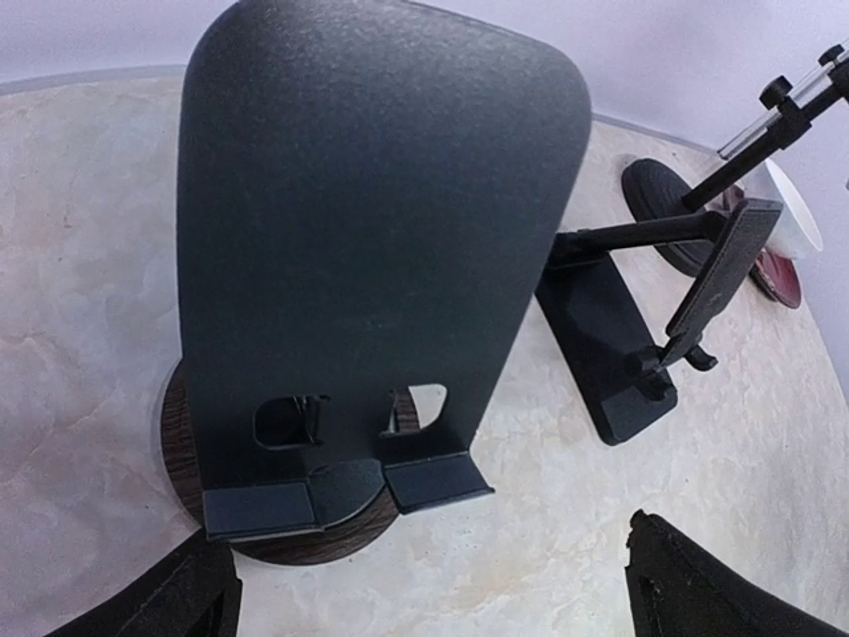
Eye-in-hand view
In the gripper frame, where vertically is the black folding phone stand @ (655,191) compared with the gripper's line of pointing?
A: down: 1.3 inches B: up: 1.3 inches
Answer: B
do i go right to grab the black folding phone stand @ (655,191)?
A: No B: Yes
Answer: B
Does the TCP fall short of the black folding phone stand @ (655,191) after 6.8 inches along its heading?
A: No B: Yes
Answer: B
